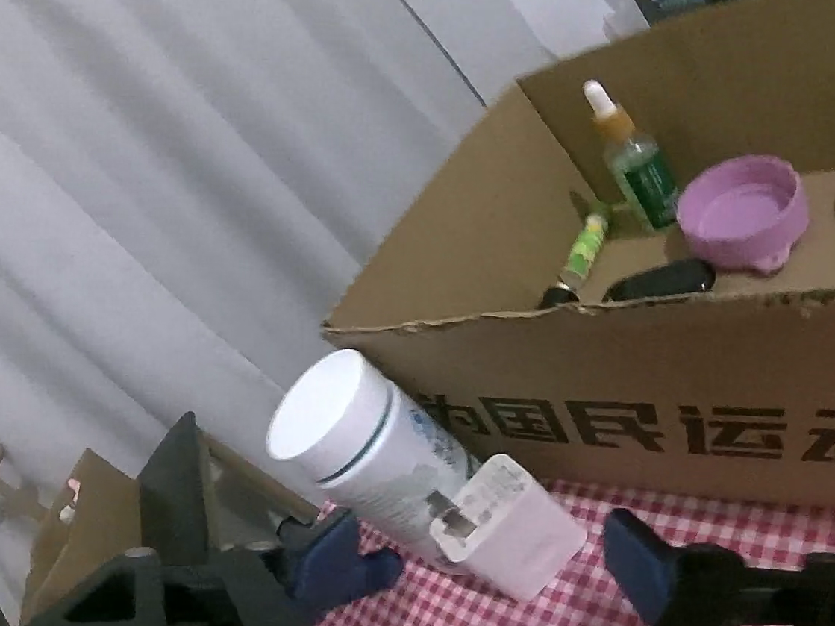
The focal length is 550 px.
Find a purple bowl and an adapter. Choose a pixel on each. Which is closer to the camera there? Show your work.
Purple bowl: pixel (745, 213), depth ≈ 28.9 cm
Adapter: pixel (510, 527), depth ≈ 20.9 cm
Compare the depths: 20.9 < 28.9
Answer: adapter
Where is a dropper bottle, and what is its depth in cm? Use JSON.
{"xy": [637, 162], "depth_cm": 29.2}
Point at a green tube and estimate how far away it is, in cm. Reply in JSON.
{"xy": [583, 253], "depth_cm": 33.9}
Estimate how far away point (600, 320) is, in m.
0.142
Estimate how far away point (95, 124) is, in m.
0.795
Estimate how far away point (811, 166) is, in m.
0.268
